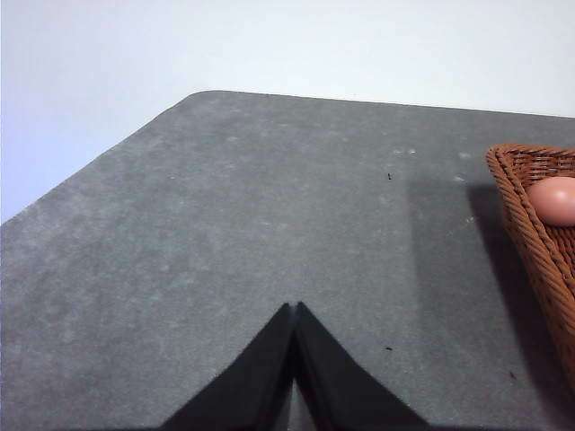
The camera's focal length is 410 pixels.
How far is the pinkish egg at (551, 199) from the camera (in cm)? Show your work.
Physical size: about 4.2 cm
Edges: (551, 177), (551, 224)
Apparent size = 224 - 177 = 47 px
Depth = focal length * physical size / apparent size = 410 * 4.2 / 47 = 36.6 cm
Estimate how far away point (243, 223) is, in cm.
39.0
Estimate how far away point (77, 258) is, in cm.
33.9
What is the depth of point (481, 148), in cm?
55.4
